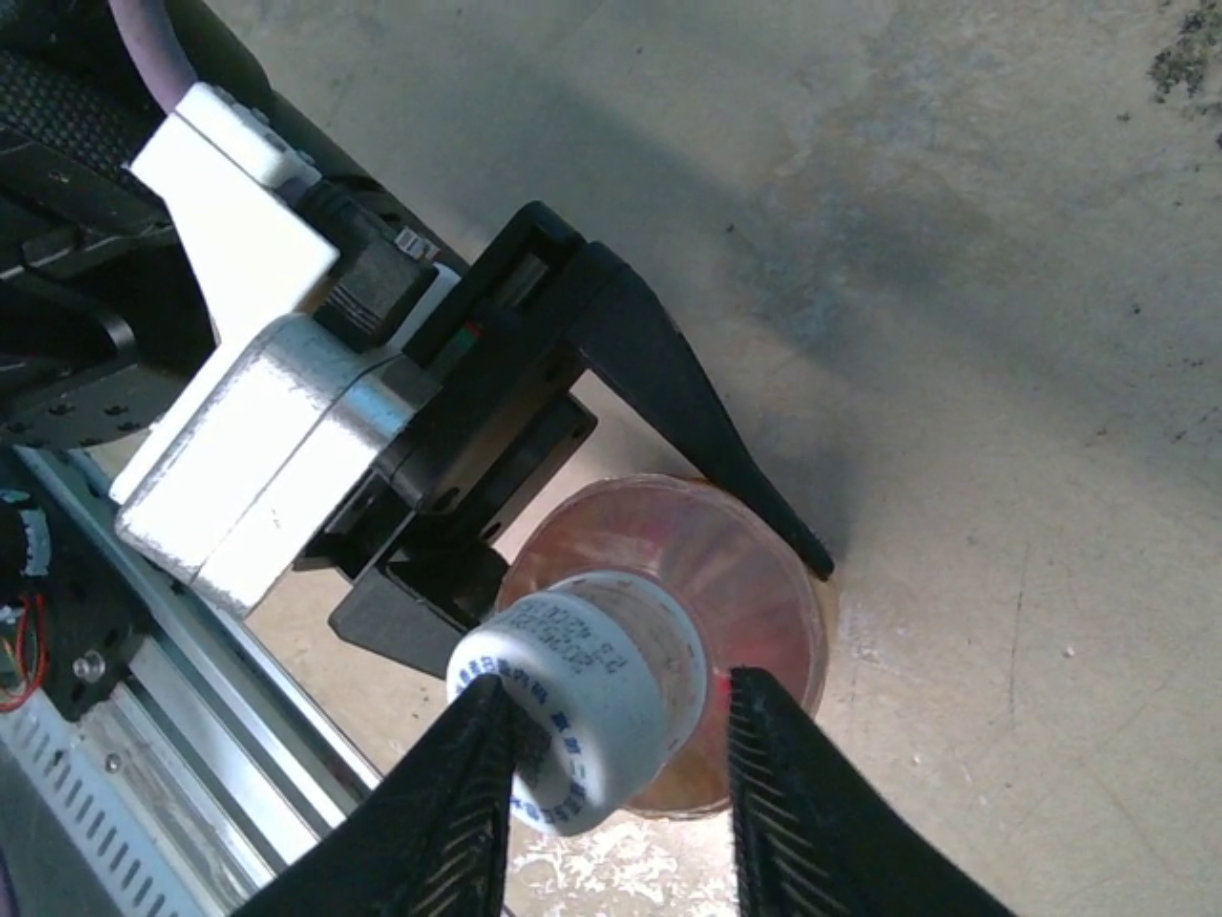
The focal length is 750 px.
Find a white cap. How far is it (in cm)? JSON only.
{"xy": [569, 667], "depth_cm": 9.5}
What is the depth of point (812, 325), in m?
0.275
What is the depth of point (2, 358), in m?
0.179
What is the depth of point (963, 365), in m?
0.256
